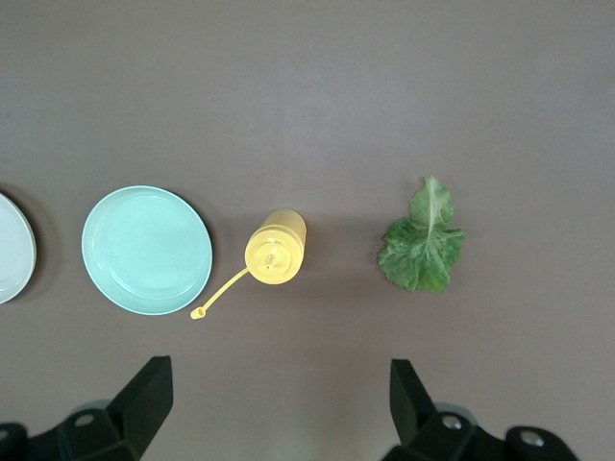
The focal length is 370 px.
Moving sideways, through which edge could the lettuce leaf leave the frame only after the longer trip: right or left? left
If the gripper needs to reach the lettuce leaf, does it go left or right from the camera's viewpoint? right
